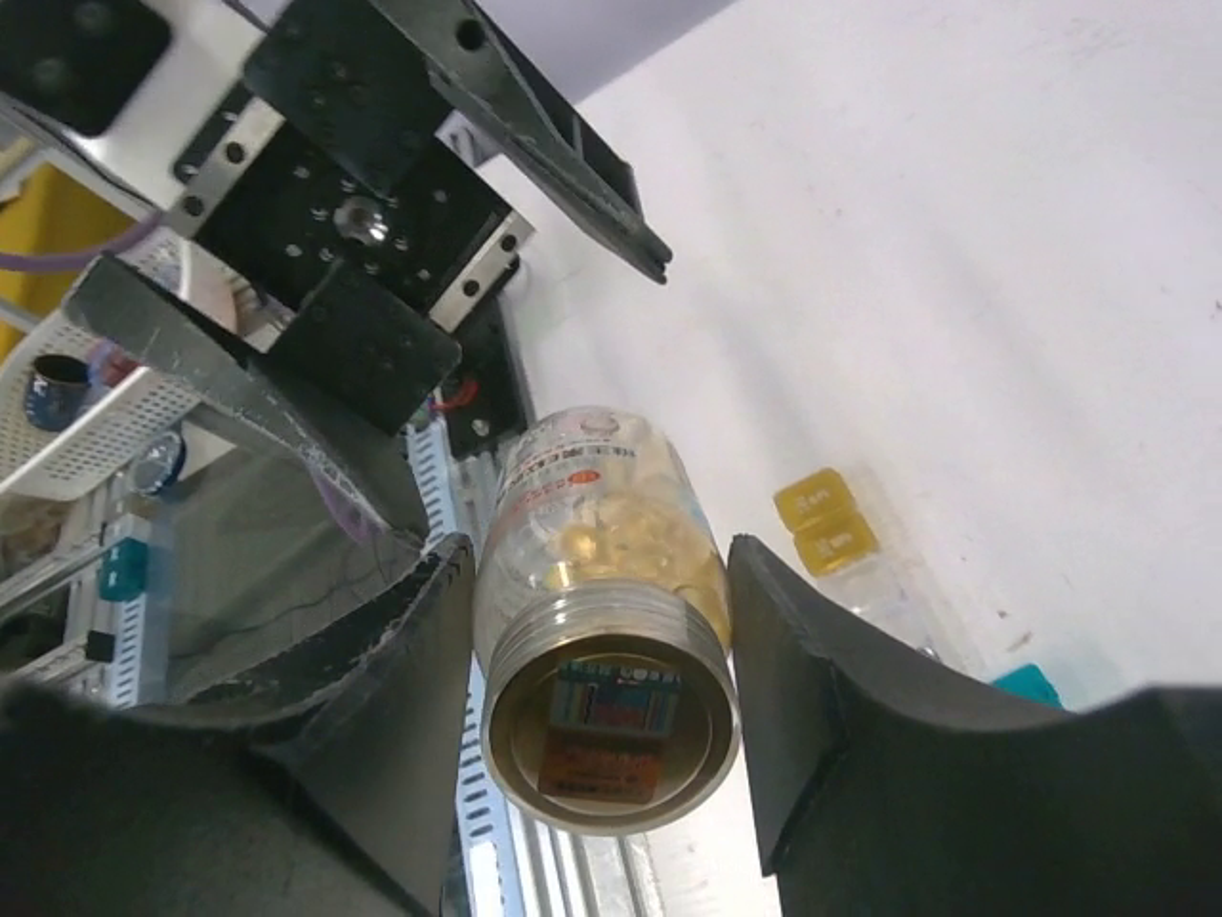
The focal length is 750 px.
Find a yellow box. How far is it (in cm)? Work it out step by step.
Pixel: (821, 495)
Endpoints: (780, 512), (846, 485)
Apparent size = √((846 - 780)² + (512 - 485)²) = 71 px
True size ≈ 4.1 cm
Distance = focal length · true size / apparent size = 750 · 4.1 / 71 = 43.3 cm
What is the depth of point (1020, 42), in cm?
52.8
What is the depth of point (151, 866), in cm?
4.3
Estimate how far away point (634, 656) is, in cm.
10.8
